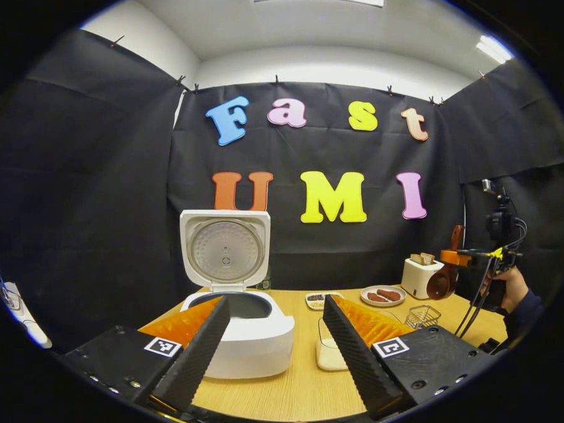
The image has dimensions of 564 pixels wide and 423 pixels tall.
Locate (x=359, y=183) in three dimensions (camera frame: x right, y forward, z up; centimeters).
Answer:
(41.6, 101.5, 17.3)

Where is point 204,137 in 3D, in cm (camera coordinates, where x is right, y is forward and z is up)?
(-46.6, 106.8, 50.0)

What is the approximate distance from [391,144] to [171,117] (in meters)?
1.310

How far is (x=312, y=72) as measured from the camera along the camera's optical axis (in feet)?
3.563

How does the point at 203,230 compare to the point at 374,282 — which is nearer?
the point at 203,230

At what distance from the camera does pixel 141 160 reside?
80.3cm

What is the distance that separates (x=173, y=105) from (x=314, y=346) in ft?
4.849

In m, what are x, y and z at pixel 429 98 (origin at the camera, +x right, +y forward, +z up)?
(1.109, 0.964, 0.969)

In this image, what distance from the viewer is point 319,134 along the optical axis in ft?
3.402

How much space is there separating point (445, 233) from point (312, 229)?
2.557ft

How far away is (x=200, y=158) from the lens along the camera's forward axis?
3.459ft

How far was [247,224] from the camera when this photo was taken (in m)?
0.534

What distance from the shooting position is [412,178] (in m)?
0.939

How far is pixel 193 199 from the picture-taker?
102.0 centimetres

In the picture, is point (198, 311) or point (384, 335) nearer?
point (384, 335)

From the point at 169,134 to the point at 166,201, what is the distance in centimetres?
44.8

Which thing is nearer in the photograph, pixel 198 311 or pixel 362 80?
pixel 198 311

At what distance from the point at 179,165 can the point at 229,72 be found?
1347 mm

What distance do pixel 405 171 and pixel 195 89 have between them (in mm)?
1495

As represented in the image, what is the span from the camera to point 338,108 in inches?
40.50

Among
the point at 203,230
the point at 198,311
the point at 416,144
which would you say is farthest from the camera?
the point at 416,144

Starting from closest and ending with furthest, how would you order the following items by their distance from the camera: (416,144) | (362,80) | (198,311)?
(198,311)
(416,144)
(362,80)

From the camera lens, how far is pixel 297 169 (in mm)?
1039
